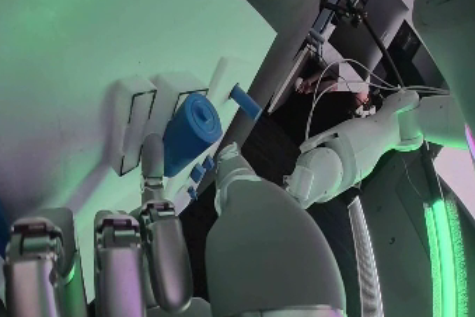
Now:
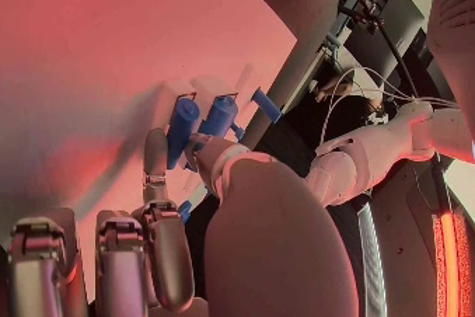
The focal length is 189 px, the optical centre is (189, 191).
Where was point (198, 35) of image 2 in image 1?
[154, 26]
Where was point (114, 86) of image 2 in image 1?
[58, 89]
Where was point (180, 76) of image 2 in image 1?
[137, 73]
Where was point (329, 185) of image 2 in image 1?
[313, 184]
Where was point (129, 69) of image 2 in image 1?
[74, 69]
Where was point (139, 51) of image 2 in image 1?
[83, 48]
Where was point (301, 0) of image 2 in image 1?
out of view
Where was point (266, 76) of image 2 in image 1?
[245, 72]
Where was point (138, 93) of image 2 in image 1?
[88, 95]
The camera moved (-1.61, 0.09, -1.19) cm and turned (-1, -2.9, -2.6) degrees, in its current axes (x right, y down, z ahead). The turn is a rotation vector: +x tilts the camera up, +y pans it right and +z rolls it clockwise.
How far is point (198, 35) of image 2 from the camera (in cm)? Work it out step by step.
Same point in image 1: (154, 26)
Lens distortion: too large to triangulate
Depth ≈ 9.8 cm
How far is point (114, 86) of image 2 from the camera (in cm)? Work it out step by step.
Same point in image 1: (58, 89)
Lens distortion: too large to triangulate
Depth ≈ 8.1 cm
